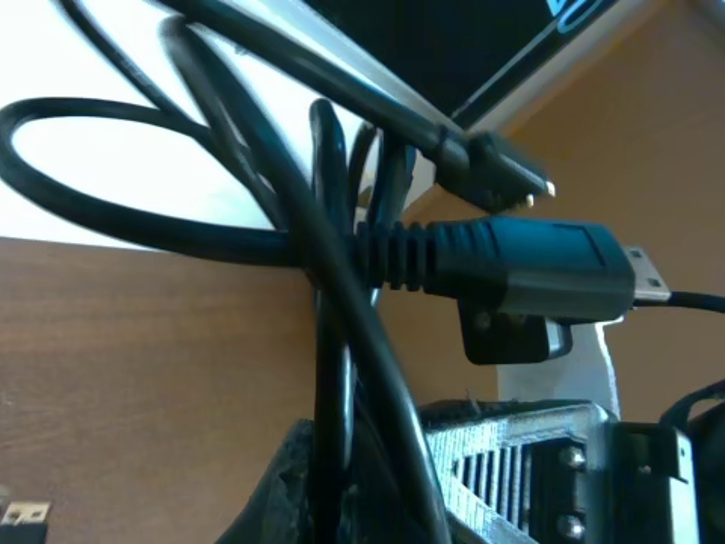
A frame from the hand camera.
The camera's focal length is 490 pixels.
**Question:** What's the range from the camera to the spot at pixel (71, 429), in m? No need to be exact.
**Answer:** About 0.47 meters.

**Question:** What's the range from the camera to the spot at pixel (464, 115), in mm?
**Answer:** About 994 millimeters.

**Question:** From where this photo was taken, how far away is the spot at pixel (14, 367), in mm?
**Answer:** About 462 millimeters.

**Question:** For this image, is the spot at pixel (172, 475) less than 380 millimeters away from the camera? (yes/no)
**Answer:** No.

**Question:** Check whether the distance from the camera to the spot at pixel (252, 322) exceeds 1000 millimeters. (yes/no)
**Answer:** No.

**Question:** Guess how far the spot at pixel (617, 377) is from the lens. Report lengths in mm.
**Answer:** About 813 millimeters.

